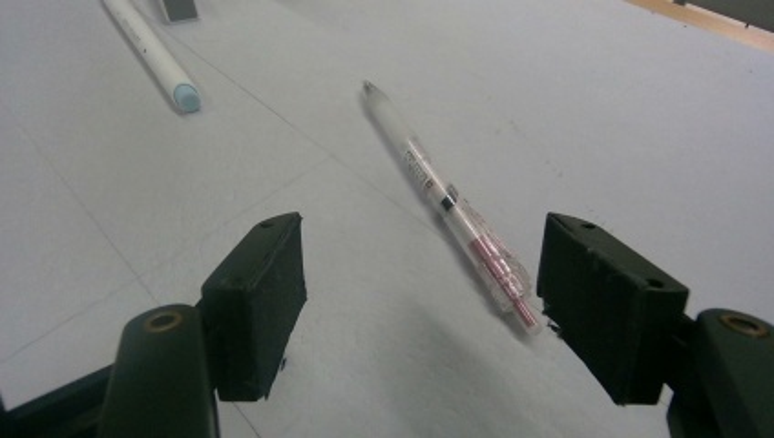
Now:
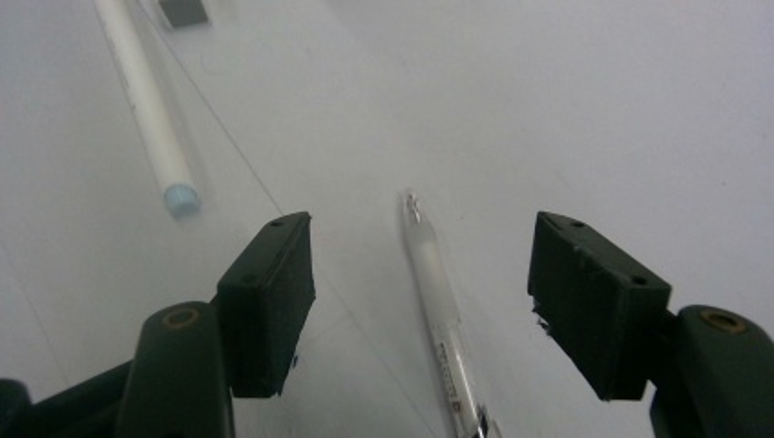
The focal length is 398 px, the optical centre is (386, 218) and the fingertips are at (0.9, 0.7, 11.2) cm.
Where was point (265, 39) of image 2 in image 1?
[242, 24]
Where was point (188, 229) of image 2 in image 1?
[193, 122]
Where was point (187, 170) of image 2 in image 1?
[188, 78]
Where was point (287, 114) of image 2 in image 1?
[264, 58]
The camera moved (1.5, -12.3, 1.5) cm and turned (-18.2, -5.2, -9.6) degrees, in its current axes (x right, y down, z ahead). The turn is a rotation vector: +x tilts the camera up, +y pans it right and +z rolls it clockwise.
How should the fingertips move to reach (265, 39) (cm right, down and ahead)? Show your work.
In image 1: (242, 24)
Lens distortion: small
With the camera's turn undone = (242, 24) rotated by (18.2, 5.2, 9.6) degrees = (304, -185)
Disparity in y = -185 − 39 = -224 px
Pixels from centre = -185 − 218 = -403 px
Depth = (focal length × move down − pixels from centre × move ahead) ÷ disparity = (398 × (-12.3) − (-403) × 1.5) ÷ (-224) = (-4895.4 − (-604.5)) ÷ (-224) = -4290.9 ÷ (-224) = 19.2 cm
Right of the camera = (x − centre x) × depth ÷ focal length = (265 − 386) × 19.2 ÷ 398 = -5.8 cm
Down from the camera = (y − centre y) × depth ÷ focal length = (39 − 218) × 19.2 ÷ 398 = -8.6 cm
Offset = (right, down, depth) − fingertips = (-5.8, -8.6, 19.2) − (0.9, 0.7, 11.2) = (-6.7, -9.3, 8.0) cm
Between the fingers? no
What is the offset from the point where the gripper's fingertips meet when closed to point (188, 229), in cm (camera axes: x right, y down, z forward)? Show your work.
In image 1: (193, 122)
Lens distortion: small
With the camera's turn undone = (193, 122) rotated by (18.2, 5.2, 9.6) degrees = (242, -54)
Disparity in y = -54 − 229 = -283 px
Pixels from centre = -54 − 218 = -272 px
Depth = (focal length × move down − pixels from centre × move ahead) ÷ disparity = (398 × (-12.3) − (-272) × 1.5) ÷ (-283) = (-4895.4 − (-408)) ÷ (-283) = -4487.4 ÷ (-283) = 15.9 cm
Right of the camera = (x − centre x) × depth ÷ focal length = (188 − 386) × 15.9 ÷ 398 = -7.9 cm
Down from the camera = (y − centre y) × depth ÷ focal length = (229 − 218) × 15.9 ÷ 398 = 0.4 cm
Offset = (right, down, depth) − fingertips = (-7.9, 0.4, 15.9) − (0.9, 0.7, 11.2) = (-8.8, -0.3, 4.7) cm
Between the fingers? no
